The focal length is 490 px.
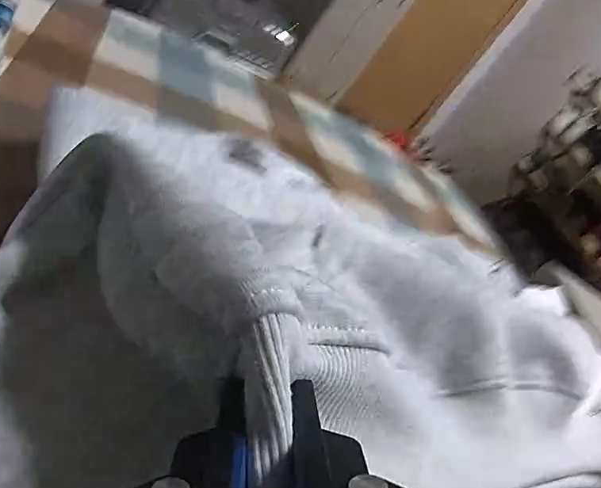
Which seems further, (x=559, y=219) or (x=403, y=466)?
(x=559, y=219)

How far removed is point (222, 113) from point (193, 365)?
35.8cm

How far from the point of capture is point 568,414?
24.4 centimetres

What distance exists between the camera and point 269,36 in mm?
1380

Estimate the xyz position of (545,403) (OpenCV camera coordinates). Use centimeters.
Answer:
(13.9, 8.7, 23.8)

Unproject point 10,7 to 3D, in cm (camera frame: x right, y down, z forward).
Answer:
(-16.8, -14.4, 22.4)

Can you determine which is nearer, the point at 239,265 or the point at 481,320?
the point at 239,265

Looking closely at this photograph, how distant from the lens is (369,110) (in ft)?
7.841

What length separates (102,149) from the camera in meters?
0.168

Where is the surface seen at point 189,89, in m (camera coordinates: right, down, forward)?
(-0.103, -0.147, 0.434)

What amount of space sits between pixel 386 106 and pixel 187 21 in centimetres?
134.5

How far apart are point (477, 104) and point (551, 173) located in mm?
874

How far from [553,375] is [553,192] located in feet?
5.082

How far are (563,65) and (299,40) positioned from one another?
4.218ft

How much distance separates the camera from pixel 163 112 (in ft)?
1.224

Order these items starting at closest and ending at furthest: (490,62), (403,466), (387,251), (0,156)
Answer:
(403,466) → (0,156) → (387,251) → (490,62)

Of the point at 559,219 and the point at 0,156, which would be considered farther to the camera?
the point at 559,219

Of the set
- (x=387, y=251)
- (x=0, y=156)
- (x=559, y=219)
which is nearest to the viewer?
(x=0, y=156)

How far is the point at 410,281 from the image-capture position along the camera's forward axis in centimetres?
26.0

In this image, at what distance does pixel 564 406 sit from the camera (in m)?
0.246

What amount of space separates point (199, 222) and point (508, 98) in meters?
2.428

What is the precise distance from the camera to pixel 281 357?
0.343ft

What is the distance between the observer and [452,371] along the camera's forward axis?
0.230 m
